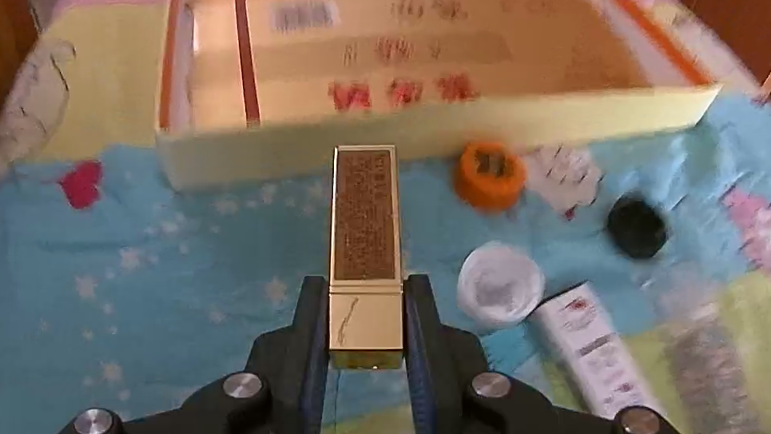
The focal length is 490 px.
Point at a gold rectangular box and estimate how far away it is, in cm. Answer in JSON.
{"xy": [366, 274], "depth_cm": 12.0}
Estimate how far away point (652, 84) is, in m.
0.283
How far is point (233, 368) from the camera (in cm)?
14.5
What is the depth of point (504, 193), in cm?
19.6
